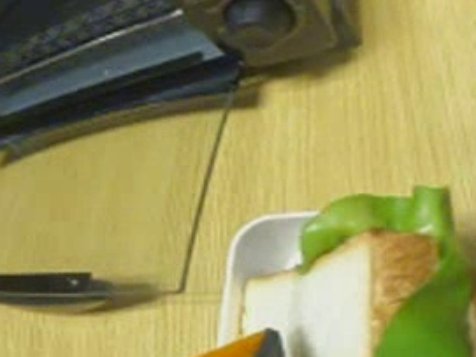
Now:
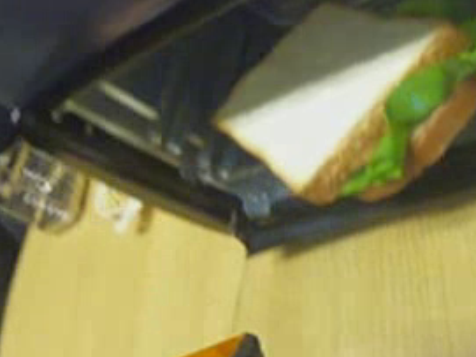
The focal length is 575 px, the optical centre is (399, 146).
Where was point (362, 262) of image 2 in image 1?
[37, 171]
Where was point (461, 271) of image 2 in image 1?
[82, 180]
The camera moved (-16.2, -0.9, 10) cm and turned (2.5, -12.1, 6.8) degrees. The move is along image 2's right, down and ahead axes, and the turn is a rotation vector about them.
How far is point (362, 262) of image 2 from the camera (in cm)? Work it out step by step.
Same point in image 1: (37, 171)
Lens distortion: too large to triangulate
Estimated depth ≈ 31.7 cm
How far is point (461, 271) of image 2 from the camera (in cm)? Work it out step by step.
Same point in image 1: (82, 180)
Lens distortion: too large to triangulate
Estimated depth ≈ 28.1 cm
